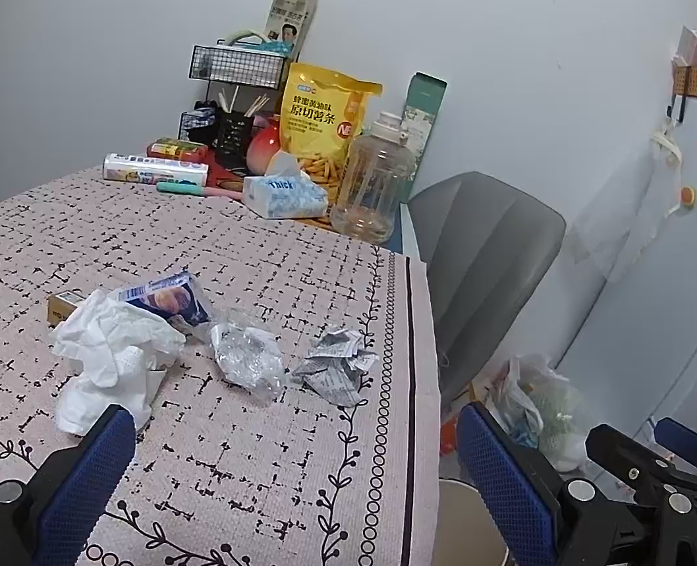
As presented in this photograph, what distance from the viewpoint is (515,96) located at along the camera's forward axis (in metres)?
0.996

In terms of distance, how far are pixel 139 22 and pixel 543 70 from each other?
1242 millimetres

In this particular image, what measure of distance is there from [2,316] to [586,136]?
1363mm

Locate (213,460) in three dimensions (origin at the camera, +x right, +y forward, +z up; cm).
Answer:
(-9.4, 25.9, -12.7)

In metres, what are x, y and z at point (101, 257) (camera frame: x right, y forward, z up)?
(-0.300, 0.430, 0.033)

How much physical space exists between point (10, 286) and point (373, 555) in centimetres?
43.1

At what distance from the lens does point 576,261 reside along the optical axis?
46.15 inches

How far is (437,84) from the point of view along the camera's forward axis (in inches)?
37.22

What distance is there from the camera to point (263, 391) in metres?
0.337

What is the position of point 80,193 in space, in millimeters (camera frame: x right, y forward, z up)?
(-449, 566, 158)

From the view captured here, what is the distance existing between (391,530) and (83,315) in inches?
10.36

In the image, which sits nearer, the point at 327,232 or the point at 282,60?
the point at 327,232

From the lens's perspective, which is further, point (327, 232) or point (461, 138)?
point (461, 138)

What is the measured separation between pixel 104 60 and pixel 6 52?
588 mm

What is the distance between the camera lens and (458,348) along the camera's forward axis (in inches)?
36.16

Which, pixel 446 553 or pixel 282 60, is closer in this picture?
pixel 446 553

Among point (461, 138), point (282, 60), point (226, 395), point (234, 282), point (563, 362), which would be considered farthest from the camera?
point (563, 362)

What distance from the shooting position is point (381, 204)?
0.714 metres

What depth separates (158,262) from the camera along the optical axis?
0.461 m

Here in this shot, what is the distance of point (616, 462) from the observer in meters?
0.145

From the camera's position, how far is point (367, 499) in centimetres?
27.3

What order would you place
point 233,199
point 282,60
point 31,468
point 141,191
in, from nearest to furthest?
point 31,468
point 141,191
point 233,199
point 282,60

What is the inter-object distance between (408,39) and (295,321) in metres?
0.914
